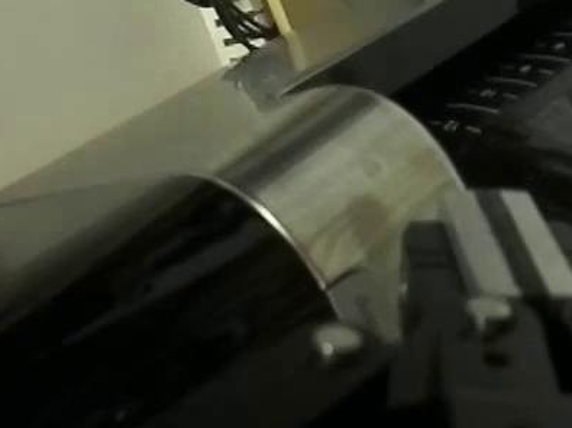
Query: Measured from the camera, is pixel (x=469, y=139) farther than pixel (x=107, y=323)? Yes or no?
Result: Yes
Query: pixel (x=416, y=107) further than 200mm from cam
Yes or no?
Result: Yes
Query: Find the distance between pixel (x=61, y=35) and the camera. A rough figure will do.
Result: 584mm
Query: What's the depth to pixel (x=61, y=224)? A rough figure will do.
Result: 219mm
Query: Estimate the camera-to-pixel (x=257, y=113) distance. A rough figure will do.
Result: 243mm
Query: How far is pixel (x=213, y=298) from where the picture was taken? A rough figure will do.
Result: 191mm
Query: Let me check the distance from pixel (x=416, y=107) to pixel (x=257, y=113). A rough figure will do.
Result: 71mm
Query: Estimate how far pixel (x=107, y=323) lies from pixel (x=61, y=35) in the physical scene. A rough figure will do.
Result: 426mm
